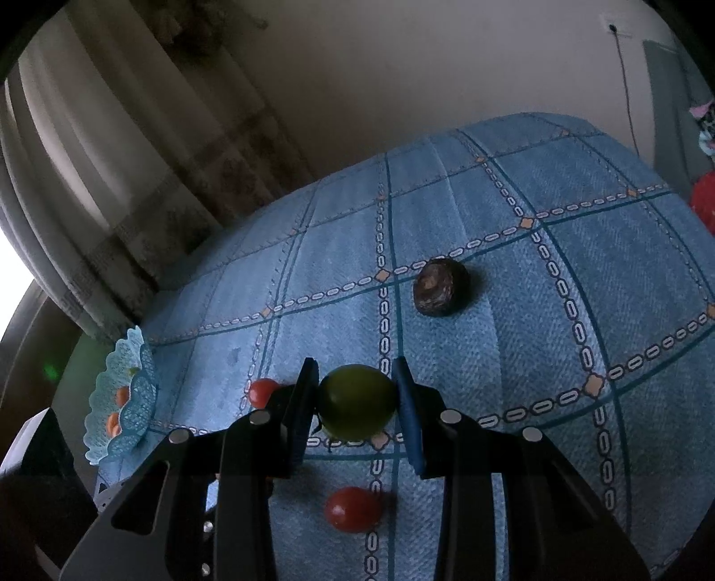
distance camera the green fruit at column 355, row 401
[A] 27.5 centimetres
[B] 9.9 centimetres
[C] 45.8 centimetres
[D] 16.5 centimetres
[B] 9.9 centimetres

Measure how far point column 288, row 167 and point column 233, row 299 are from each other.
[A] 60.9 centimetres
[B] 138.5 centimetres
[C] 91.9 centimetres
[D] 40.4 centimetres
[C] 91.9 centimetres

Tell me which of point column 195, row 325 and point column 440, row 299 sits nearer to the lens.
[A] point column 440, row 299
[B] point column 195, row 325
[A] point column 440, row 299

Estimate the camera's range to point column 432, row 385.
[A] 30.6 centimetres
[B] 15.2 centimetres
[B] 15.2 centimetres

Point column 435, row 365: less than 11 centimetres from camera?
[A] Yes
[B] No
[B] No

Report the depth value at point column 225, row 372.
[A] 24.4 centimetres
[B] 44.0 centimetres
[A] 24.4 centimetres

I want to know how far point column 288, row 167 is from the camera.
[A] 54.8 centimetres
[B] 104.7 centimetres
[B] 104.7 centimetres

